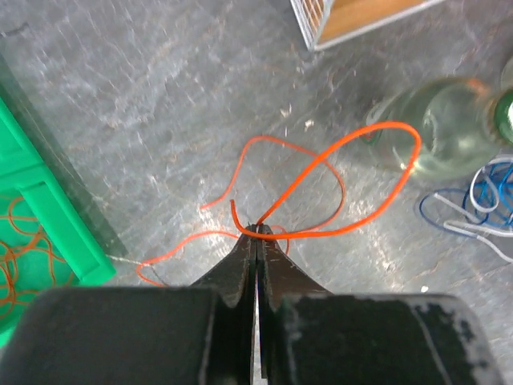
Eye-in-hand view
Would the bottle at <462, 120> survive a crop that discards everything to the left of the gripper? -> yes
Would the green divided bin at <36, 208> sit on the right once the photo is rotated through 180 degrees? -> yes
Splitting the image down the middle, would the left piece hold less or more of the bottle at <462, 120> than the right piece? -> less
